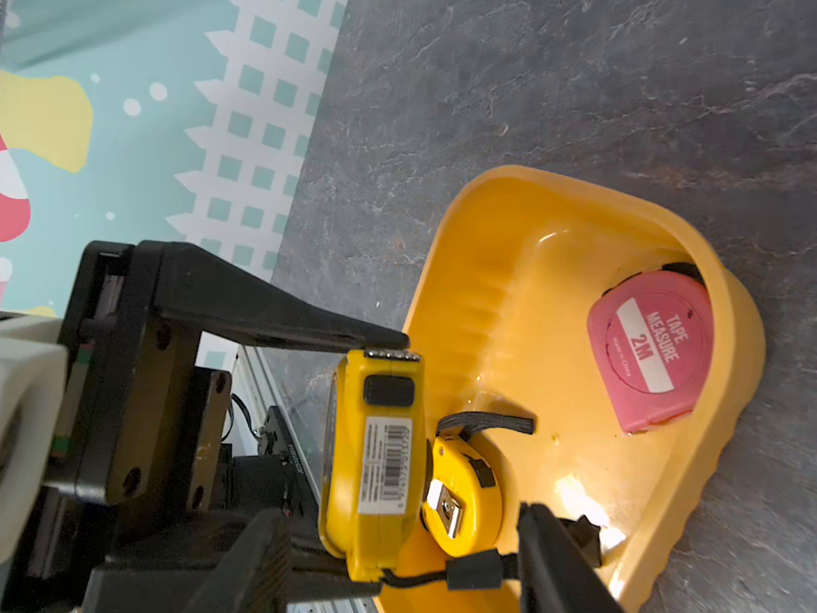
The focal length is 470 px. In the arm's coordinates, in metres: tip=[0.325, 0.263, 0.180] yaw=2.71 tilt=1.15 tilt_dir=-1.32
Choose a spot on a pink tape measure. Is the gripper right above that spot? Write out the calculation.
Pink tape measure: at (652, 329)
Where the gripper would land: (663, 511)
Error right in the image ≈ -0.013 m
Error up in the image ≈ 0.064 m
Image right, in the arm's axes = (cos(yaw), sin(yaw)) = (cos(2.71), sin(2.71)) = (-0.908, 0.418)
Image up, in the arm's axes = (-sin(yaw), cos(yaw)) = (-0.418, -0.908)
Move = error right × image right + error up × image up = -0.013 × (-0.908, 0.418) + 0.064 × (-0.418, -0.908) = (-0.015, -0.064) m
Target = tip + move = (0.325, 0.263) + (-0.015, -0.064) = (0.310, 0.199) m
Length of the move = √((-0.015)² + (-0.064)²) = 0.066 m
Lined up (within 0.02 m)? 0.066 ≥ 0.02, so no
